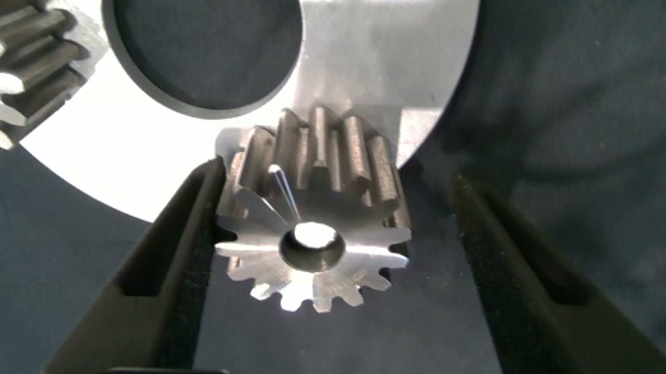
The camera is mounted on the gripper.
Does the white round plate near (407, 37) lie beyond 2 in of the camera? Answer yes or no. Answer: Yes.
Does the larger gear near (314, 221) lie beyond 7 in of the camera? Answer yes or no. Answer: No.
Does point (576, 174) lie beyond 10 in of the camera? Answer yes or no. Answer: No.
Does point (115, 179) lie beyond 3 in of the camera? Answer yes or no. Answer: Yes.
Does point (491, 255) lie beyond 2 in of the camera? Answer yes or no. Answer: Yes.
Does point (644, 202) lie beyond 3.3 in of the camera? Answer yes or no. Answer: Yes.
